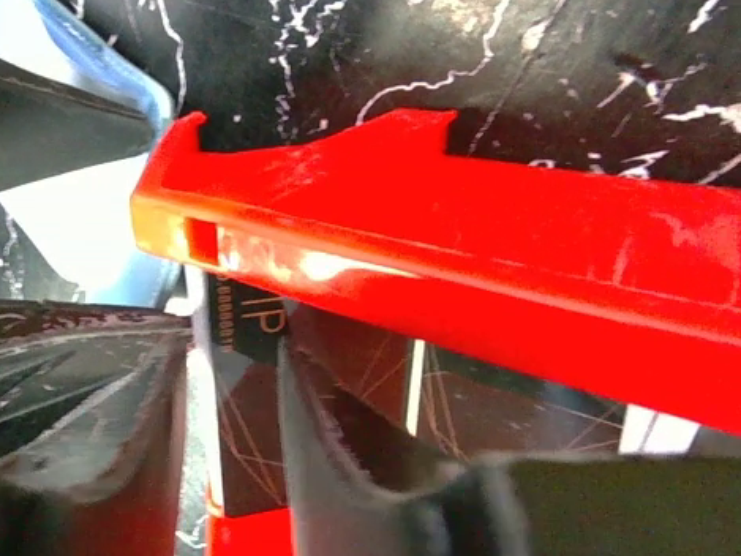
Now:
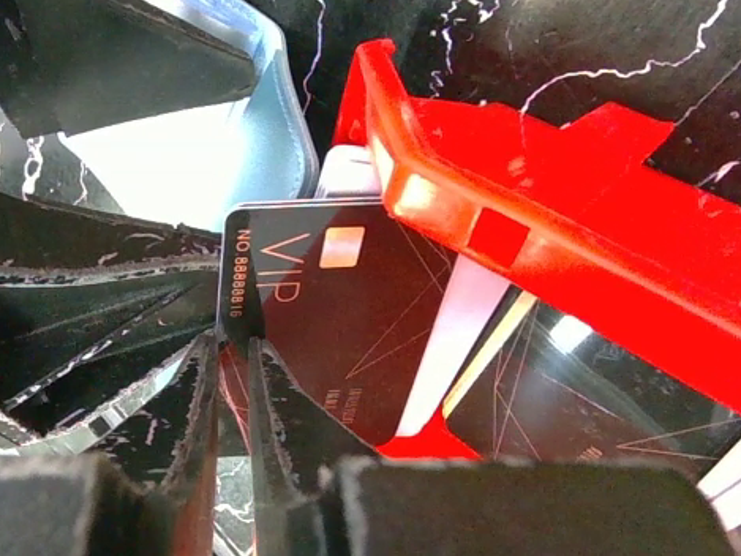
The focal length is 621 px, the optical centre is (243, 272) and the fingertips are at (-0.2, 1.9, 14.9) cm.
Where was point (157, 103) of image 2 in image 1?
[59, 164]
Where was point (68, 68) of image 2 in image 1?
out of view
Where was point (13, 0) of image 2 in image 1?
out of view
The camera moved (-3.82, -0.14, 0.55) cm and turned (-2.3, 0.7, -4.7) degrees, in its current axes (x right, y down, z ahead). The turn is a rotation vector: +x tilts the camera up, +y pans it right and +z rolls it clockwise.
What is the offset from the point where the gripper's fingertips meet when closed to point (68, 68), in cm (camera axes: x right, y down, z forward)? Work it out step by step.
Match in image 1: out of view, so can't triangulate
Estimated depth ≈ 17.7 cm
Right of the camera = (x - centre x) · depth / focal length = (68 - 243) · 17.7 / 621 = -5.0 cm
Down from the camera = (y - centre y) · depth / focal length = (68 - 272) · 17.7 / 621 = -5.8 cm
Offset = (right, down, depth) - fingertips = (-5.0, -5.8, 17.7) - (-0.2, 1.9, 14.9) = (-4.8, -7.7, 2.8) cm
Between the fingers? no
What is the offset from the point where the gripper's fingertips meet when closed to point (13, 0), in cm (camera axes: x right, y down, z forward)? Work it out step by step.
Match in image 1: out of view, so can't triangulate
Estimated depth ≈ 15.7 cm
Right of the camera = (x - centre x) · depth / focal length = (13 - 243) · 15.7 / 621 = -5.8 cm
Down from the camera = (y - centre y) · depth / focal length = (0 - 272) · 15.7 / 621 = -6.9 cm
Offset = (right, down, depth) - fingertips = (-5.8, -6.9, 15.7) - (-0.2, 1.9, 14.9) = (-5.6, -8.8, 0.8) cm
Between the fingers? no
